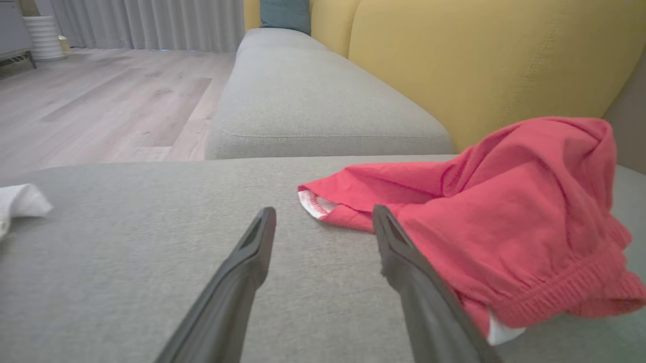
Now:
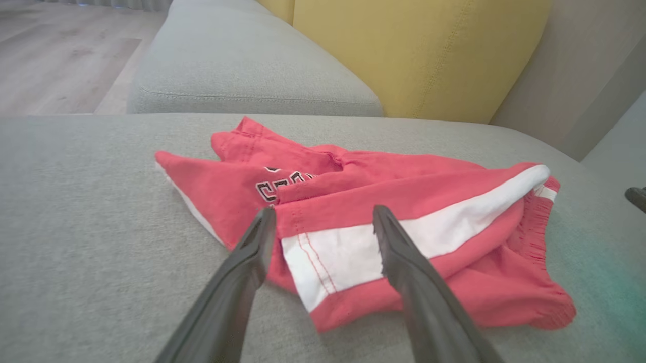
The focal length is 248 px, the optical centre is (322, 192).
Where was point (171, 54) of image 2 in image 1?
[246, 98]
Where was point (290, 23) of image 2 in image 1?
[346, 56]
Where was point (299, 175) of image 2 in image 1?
hidden
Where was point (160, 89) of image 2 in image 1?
[238, 132]
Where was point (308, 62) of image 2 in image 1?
[372, 97]
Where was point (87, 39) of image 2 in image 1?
[167, 80]
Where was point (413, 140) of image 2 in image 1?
hidden
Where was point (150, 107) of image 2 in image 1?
[229, 149]
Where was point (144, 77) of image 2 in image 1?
[224, 121]
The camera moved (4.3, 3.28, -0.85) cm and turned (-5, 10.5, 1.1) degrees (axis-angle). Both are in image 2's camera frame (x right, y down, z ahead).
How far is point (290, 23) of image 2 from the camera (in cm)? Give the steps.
In image 1: (346, 56)
Lens distortion: small
With the camera's turn undone = (346, 56) rotated by (5, -10.5, -1.1) degrees = (297, 26)
Parallax in x = 297 − 290 = 7 px, too small to triangulate
Depth ≈ 133.8 cm
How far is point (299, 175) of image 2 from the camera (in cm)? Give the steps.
In image 1: hidden, so can't triangulate
Depth ≈ 17.6 cm
